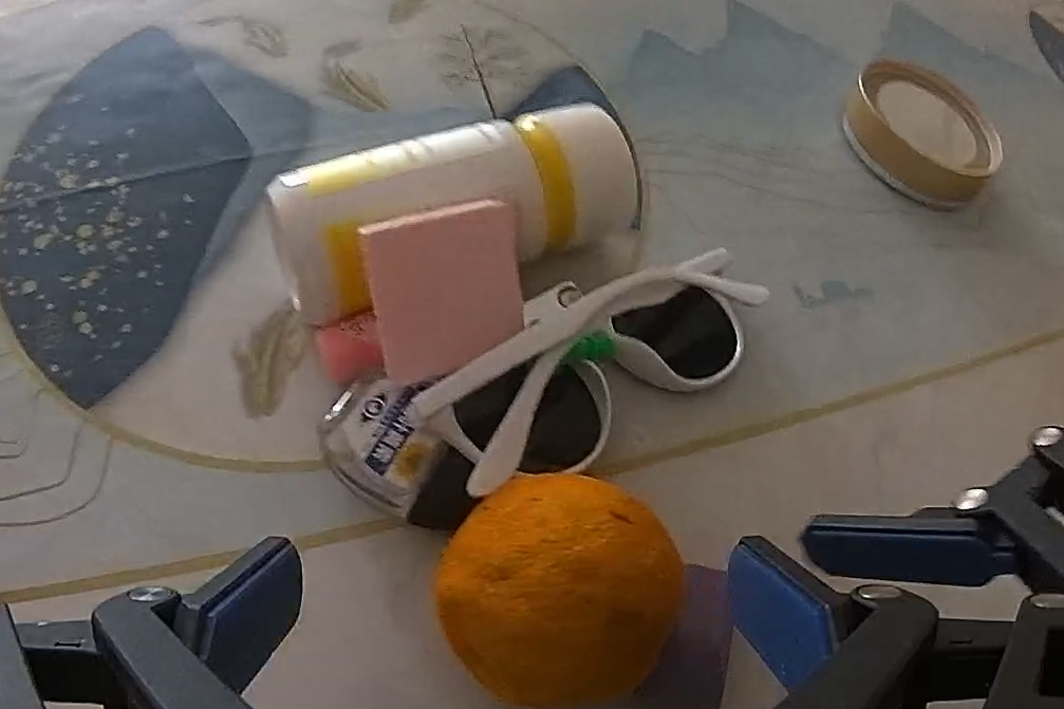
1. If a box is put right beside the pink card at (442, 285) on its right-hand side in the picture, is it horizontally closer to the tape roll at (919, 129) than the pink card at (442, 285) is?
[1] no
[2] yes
2
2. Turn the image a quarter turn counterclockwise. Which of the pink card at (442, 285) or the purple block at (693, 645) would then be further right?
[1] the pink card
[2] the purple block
2
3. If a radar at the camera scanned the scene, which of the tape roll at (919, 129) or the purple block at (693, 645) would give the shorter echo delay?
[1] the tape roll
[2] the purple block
2
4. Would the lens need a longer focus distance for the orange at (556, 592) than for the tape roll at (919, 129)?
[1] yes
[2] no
2
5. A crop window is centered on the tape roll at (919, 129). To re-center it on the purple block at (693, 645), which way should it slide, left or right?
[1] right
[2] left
2
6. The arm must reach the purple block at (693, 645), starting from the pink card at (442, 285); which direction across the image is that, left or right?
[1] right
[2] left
1
